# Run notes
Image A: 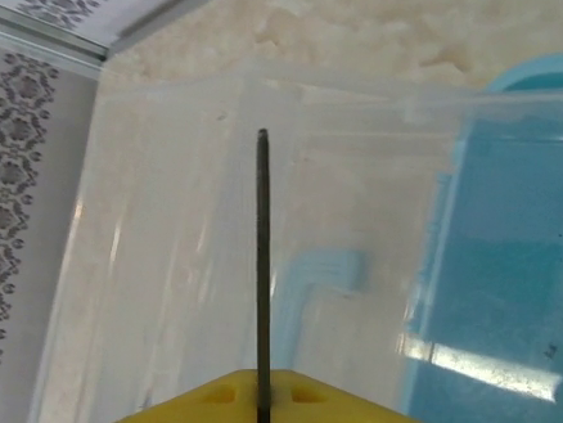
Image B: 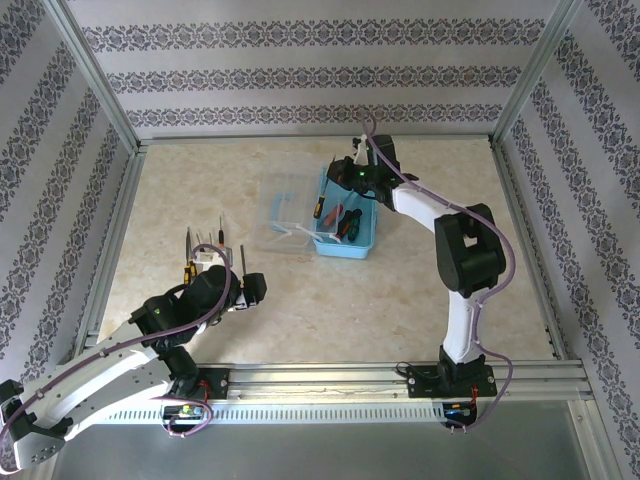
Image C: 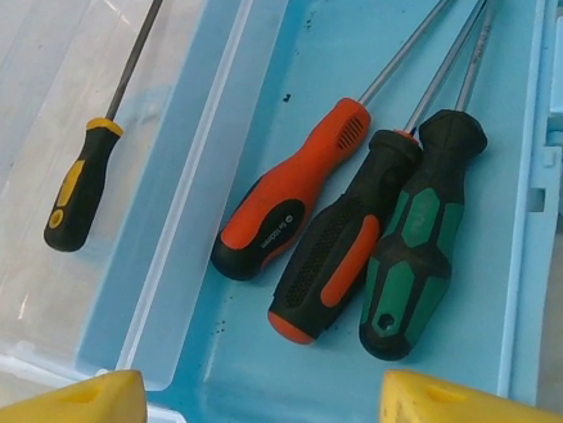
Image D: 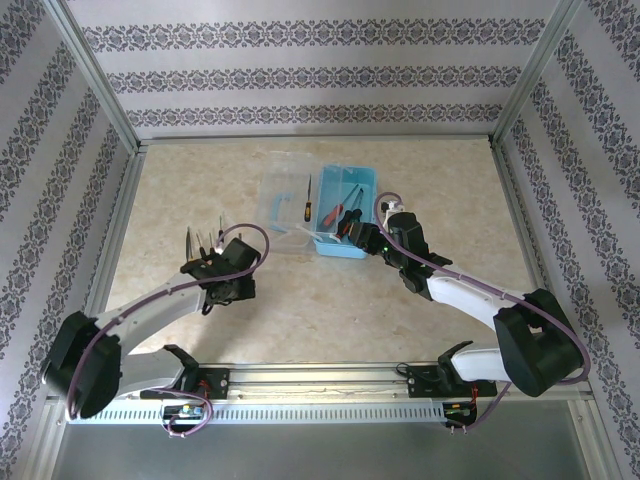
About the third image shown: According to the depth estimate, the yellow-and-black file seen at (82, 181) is 0.21 meters from the camera.
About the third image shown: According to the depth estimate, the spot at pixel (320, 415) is 0.21 meters from the camera.
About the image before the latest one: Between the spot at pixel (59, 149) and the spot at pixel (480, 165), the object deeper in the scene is the spot at pixel (59, 149).
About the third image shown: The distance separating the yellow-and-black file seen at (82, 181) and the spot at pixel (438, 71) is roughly 0.17 meters.
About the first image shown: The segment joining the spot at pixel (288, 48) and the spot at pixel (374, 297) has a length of 0.18 meters.
